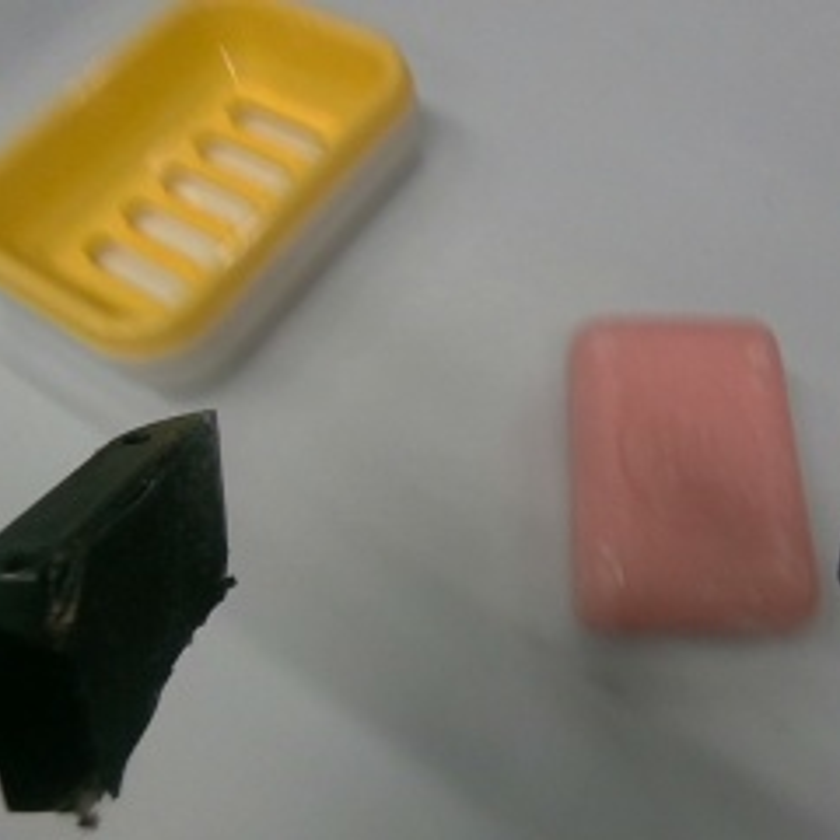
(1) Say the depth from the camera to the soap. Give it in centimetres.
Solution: Approx. 17.5 cm
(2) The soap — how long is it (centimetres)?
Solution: Approx. 7.8 cm
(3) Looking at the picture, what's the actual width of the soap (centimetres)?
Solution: Approx. 5.3 cm
